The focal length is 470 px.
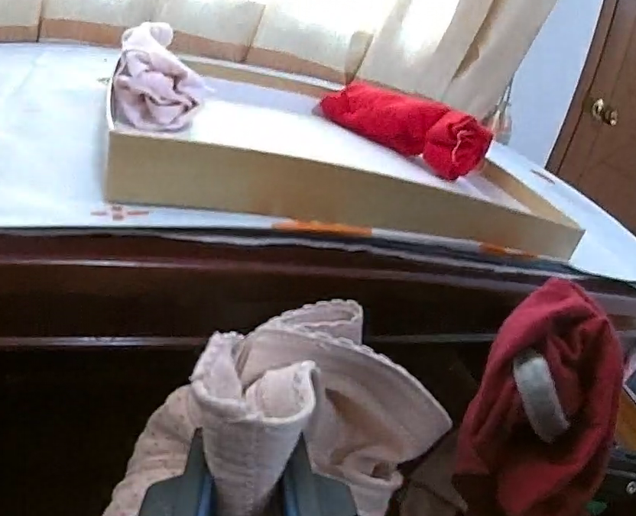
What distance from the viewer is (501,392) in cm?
14.5

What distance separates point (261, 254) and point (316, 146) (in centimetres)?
15.4

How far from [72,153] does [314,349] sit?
147 millimetres

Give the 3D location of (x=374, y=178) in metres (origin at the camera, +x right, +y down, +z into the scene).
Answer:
(0.024, -0.033, 0.192)

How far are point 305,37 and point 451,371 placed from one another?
492 millimetres

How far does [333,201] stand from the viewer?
191 mm

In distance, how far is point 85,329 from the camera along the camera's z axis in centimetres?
15.7

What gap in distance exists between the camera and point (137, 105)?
0.231m

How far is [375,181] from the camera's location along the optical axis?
0.632ft

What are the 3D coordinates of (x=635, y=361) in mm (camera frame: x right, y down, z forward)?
(440, 119, 520)

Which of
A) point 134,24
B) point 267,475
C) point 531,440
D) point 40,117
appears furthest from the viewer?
point 134,24

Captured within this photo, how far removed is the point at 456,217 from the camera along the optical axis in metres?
0.218

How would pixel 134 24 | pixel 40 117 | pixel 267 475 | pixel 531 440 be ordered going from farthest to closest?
1. pixel 134 24
2. pixel 40 117
3. pixel 531 440
4. pixel 267 475

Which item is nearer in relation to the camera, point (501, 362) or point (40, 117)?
point (501, 362)

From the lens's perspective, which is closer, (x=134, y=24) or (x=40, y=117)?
(x=40, y=117)

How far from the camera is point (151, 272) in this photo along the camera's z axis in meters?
0.150

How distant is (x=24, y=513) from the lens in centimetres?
16.8

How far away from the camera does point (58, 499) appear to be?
18.3 cm

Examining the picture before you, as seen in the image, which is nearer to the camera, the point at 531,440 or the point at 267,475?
the point at 267,475

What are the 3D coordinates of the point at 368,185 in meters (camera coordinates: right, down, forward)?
(0.021, -0.030, 0.193)

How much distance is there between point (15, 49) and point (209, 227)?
0.466 metres

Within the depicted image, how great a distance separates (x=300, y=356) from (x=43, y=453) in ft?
0.589

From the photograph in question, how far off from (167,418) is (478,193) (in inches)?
10.91
